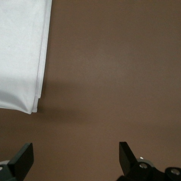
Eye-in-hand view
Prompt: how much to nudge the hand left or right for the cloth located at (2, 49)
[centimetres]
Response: From here, 19.2 centimetres to the left.

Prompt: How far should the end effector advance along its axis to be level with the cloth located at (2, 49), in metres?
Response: About 0.209 metres, forward only.

